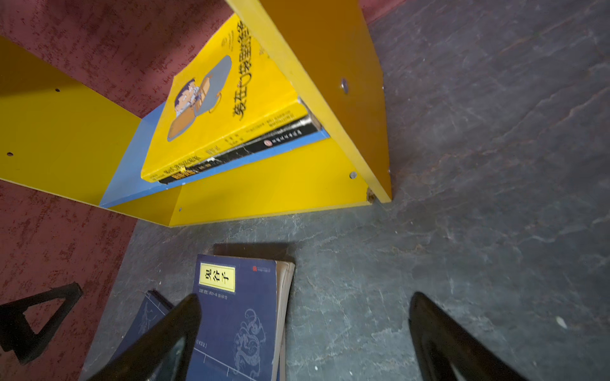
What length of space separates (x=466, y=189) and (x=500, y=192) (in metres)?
0.024

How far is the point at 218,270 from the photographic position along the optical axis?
0.321 m

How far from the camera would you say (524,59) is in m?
0.226

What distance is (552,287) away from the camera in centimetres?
15.8

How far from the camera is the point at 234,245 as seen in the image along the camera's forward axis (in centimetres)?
37.1

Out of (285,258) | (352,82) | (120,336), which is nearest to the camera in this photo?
(352,82)

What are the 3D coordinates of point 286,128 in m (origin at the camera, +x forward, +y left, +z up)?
(0.147, 0.011, 0.036)

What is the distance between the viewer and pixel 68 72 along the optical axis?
524mm

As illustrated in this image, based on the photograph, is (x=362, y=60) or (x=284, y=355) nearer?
(x=362, y=60)

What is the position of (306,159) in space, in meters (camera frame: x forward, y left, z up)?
(0.333, -0.008, 0.036)

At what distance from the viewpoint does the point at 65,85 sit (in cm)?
39.5

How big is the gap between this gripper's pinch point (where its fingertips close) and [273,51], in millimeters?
111

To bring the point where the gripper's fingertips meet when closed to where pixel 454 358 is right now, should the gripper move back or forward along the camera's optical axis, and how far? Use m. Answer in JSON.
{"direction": "back", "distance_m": 0.031}

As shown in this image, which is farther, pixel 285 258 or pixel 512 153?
pixel 285 258

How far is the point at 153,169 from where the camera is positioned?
22.0 centimetres

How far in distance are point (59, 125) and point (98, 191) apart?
123mm

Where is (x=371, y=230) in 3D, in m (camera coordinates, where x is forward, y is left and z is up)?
(0.248, -0.080, -0.049)

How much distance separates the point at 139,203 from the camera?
18.24 inches

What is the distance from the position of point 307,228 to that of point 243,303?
12.3cm

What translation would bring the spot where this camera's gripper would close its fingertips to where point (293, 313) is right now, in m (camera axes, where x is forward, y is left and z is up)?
(0.169, 0.009, -0.098)

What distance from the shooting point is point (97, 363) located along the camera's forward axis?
471 millimetres

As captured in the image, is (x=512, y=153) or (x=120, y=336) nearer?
(x=512, y=153)

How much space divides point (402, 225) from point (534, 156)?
0.126m

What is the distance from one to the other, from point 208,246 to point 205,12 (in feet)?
1.369

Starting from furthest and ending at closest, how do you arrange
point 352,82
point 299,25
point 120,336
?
point 120,336 → point 352,82 → point 299,25

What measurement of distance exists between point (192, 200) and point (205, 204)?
0.060 meters

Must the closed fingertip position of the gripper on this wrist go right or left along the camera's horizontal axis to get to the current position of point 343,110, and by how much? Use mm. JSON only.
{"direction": "right", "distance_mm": 30}
